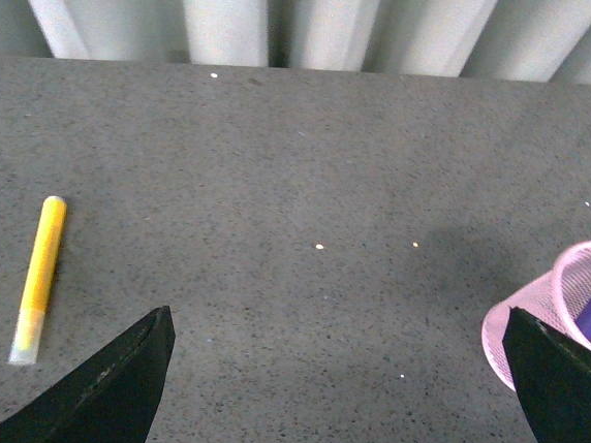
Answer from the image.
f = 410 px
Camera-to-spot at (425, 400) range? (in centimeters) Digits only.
28.4

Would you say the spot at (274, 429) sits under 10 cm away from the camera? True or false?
False.

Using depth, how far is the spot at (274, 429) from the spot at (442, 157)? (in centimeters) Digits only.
30.3

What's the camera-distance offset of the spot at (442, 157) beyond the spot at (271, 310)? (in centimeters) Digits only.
11.1

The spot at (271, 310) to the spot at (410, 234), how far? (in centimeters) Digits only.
14.2

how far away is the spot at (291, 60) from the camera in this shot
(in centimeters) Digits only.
48.6

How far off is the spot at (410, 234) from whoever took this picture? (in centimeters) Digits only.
36.3

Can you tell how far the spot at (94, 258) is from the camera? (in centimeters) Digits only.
31.9

